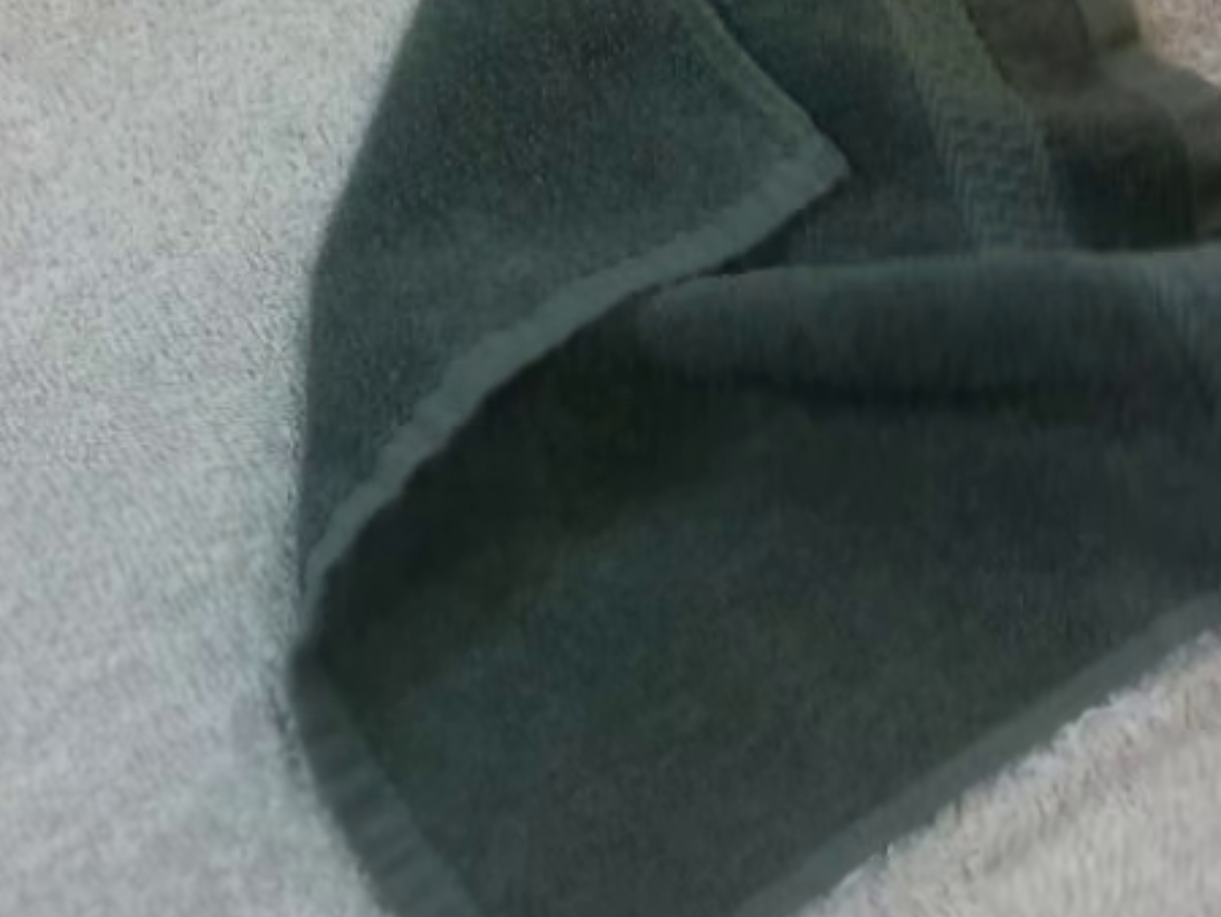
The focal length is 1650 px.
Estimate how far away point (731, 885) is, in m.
0.296
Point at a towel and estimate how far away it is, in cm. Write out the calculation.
Location: (823, 375)
Edges: (299, 653), (1201, 84)
Apparent size = √((1201 − 299)² + (653 − 84)²) = 1066 px
True size ≈ 21.2 cm
Depth = focal length × true size ÷ apparent size = 1650 × 21.2 ÷ 1066 = 32.8 cm
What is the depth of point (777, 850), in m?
0.298
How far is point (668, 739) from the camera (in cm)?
30.1
